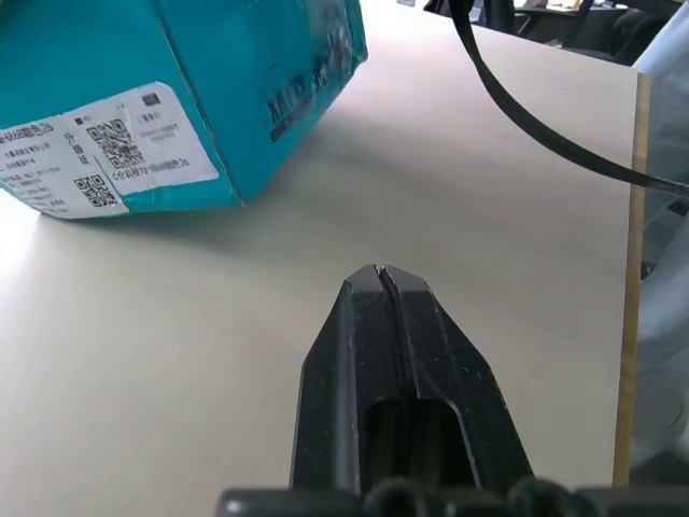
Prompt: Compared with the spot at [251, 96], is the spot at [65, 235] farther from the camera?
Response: yes

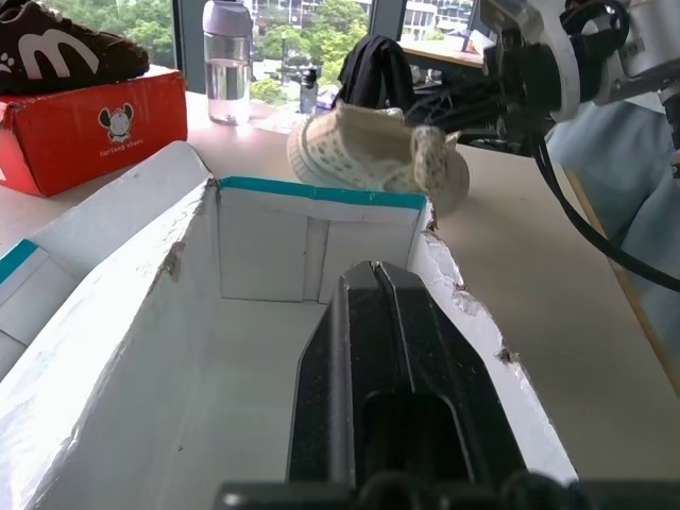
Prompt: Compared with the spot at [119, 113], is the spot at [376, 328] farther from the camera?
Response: no

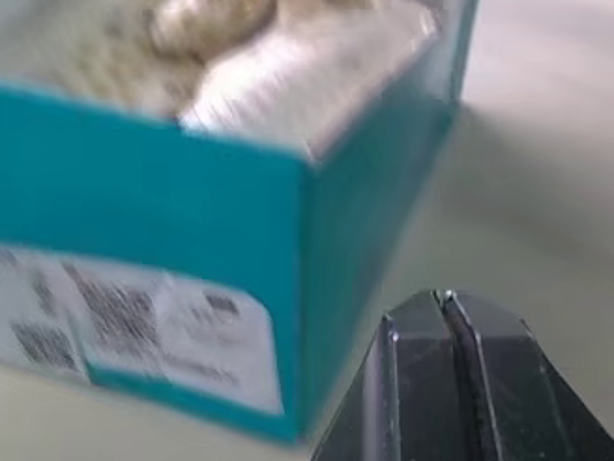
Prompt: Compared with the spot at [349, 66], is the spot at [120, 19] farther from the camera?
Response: yes

